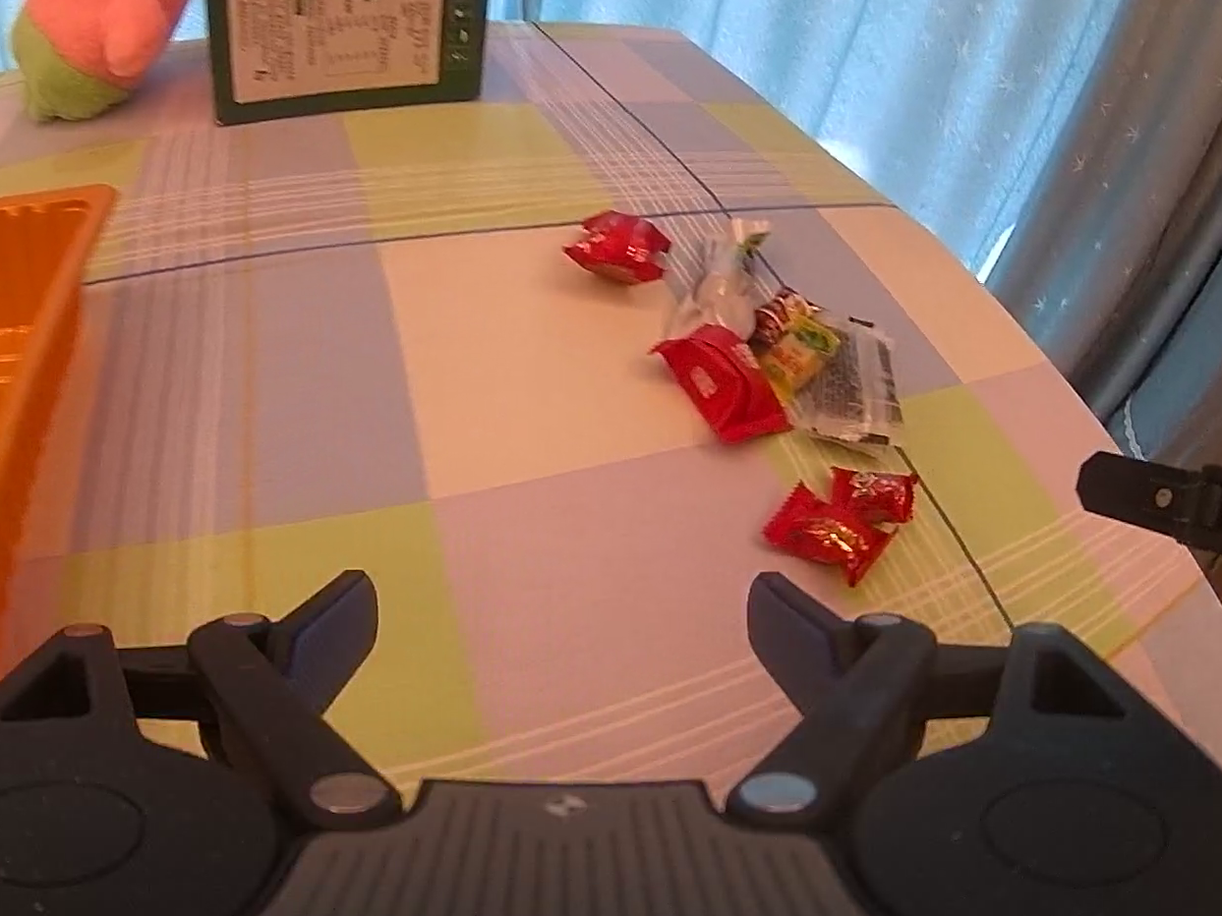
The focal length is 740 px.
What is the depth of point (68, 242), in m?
0.290
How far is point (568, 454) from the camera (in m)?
0.305
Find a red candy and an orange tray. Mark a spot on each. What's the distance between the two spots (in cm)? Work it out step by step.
Red candy: at (618, 245), depth ≈ 36.8 cm
Orange tray: at (48, 333), depth ≈ 22.2 cm
Offset across the image ≈ 22.5 cm
Depth offset = 36.8 − 22.2 = 14.6 cm
Total distance = √(offset across the image² + depth offset²) = √(22.5² + 14.6²) = 26.8 cm
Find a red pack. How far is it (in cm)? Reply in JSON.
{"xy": [722, 378], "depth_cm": 32.1}
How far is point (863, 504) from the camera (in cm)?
28.7
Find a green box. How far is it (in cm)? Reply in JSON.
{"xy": [344, 34], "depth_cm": 45.8}
